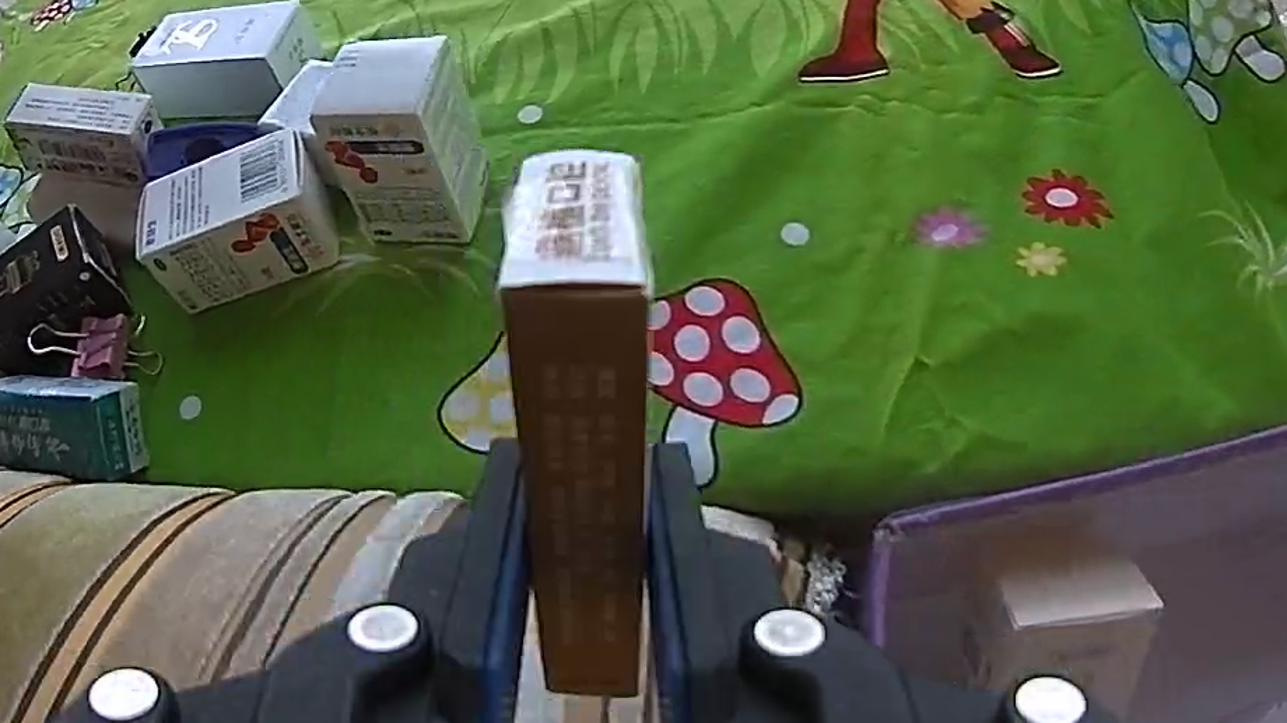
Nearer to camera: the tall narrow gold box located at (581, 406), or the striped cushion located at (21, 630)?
It's the tall narrow gold box.
